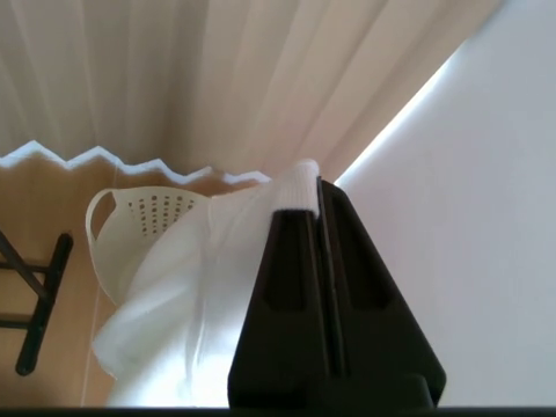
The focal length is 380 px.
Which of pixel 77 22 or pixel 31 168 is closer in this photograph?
pixel 77 22

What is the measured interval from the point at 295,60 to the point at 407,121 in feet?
1.287

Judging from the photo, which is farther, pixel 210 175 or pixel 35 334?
pixel 210 175

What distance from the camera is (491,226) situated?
0.795m

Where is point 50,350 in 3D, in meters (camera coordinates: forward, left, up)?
(1.055, 0.632, -0.395)

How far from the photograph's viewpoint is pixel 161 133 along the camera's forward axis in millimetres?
1246

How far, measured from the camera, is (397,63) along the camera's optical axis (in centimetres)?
98.4

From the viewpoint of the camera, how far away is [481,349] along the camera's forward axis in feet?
2.550

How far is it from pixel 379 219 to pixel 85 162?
1031mm

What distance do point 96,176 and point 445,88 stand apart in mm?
1148

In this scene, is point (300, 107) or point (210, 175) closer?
point (300, 107)

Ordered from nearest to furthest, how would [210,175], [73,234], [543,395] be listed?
[543,395]
[73,234]
[210,175]

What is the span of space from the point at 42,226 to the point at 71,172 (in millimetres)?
218

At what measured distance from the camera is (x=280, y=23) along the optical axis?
0.868m

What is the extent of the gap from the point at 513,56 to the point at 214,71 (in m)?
0.696

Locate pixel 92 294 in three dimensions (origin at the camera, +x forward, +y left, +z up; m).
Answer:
(1.153, 0.564, -0.262)

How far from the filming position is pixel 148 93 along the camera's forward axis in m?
1.066

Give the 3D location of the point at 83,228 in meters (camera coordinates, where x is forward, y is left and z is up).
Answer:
(1.232, 0.628, -0.066)

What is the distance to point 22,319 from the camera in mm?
1067

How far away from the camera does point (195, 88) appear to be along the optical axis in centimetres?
104.2

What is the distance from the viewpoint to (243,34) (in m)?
0.892

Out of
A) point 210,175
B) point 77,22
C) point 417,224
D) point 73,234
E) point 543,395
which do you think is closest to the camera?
point 543,395

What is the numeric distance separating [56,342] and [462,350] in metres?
1.062
